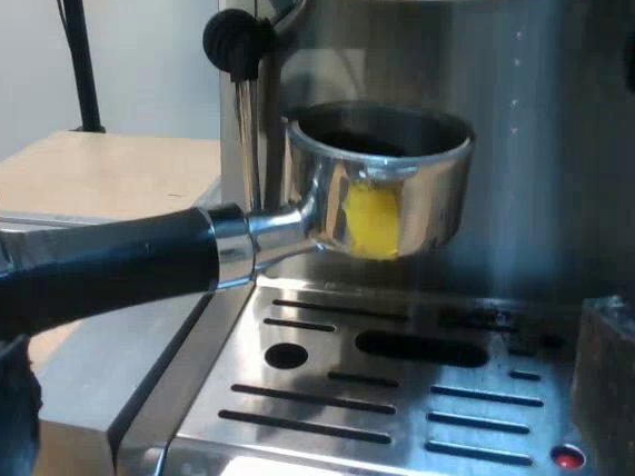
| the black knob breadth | 2.8 centimeters. |
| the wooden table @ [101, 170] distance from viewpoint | 67.5 centimeters. |
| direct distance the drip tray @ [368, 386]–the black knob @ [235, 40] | 15.6 centimeters. |
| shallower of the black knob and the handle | The handle. |
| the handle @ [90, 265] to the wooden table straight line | 51.2 centimeters. |
